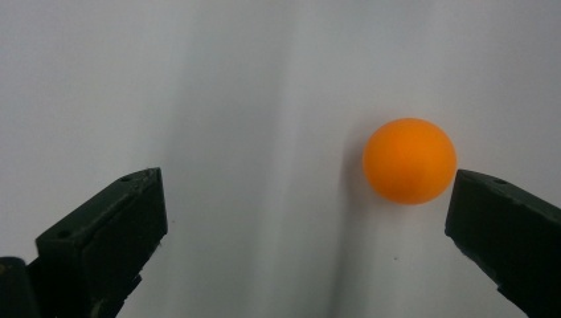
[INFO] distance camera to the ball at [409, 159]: 0.122 meters.
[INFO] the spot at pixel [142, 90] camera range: 0.195 meters.
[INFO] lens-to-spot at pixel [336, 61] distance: 0.173 meters.
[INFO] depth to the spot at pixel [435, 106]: 0.159 meters.
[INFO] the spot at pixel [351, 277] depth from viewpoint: 0.155 meters.
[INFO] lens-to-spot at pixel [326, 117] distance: 0.170 meters.
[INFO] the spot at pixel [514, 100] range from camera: 0.153 meters.
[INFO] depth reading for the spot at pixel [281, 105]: 0.176 meters.
